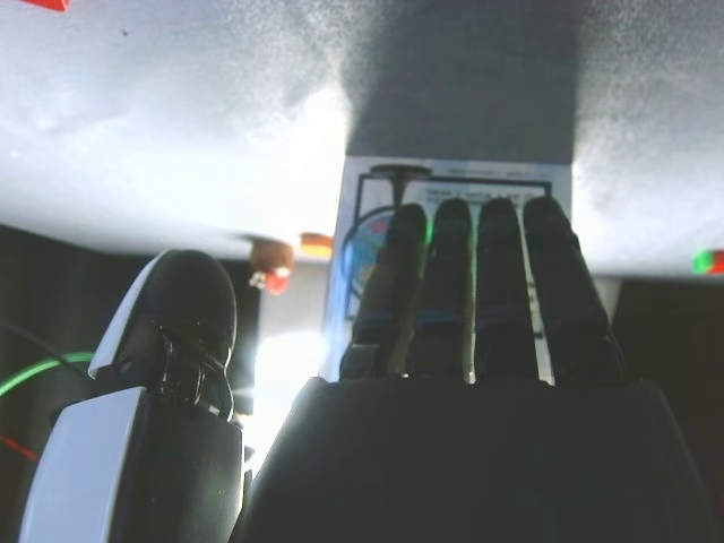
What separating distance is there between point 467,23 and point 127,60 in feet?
0.490

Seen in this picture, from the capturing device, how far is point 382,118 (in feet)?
0.609

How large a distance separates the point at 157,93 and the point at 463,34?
15.4cm

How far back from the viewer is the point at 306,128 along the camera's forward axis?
0.203 meters

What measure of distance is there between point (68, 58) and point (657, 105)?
0.270m

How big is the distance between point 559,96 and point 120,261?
92.6cm

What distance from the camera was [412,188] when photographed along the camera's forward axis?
219mm

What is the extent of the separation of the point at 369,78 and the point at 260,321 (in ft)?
2.036

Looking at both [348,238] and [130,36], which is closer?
[130,36]

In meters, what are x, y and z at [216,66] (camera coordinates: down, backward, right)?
(-0.093, -0.156, -0.075)

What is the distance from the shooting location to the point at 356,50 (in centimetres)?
14.0

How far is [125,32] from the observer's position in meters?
0.138

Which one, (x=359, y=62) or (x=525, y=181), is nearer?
(x=359, y=62)

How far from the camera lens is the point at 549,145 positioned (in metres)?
0.196

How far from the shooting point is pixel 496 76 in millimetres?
148

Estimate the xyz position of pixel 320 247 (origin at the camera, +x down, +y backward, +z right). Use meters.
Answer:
(-0.034, -0.448, -0.080)

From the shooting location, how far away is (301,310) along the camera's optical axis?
0.678 meters

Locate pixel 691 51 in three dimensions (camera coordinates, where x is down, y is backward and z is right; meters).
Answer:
(-0.082, -0.124, 0.113)

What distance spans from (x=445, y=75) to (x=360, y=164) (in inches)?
3.46

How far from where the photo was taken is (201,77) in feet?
0.538

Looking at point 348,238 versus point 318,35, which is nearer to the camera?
point 318,35
